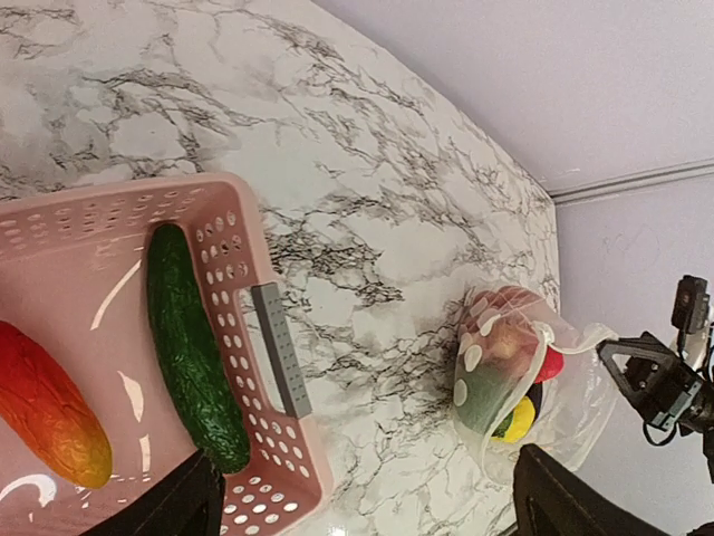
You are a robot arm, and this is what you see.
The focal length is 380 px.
**Question:** Which side of the gripper jaws is the bag seen at (509, 328) on in the image, right or left? Return JSON.
**Answer:** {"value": "right"}

**Question:** Are the fingers to the right of the dark green toy cucumber? Return JSON.
**Answer:** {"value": true}

**Question:** Which way, closer to the camera or farther from it, must the dark green toy cucumber be carried to arrive at the bag seen at (509, 328)? Return JSON.
**Answer:** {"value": "farther"}

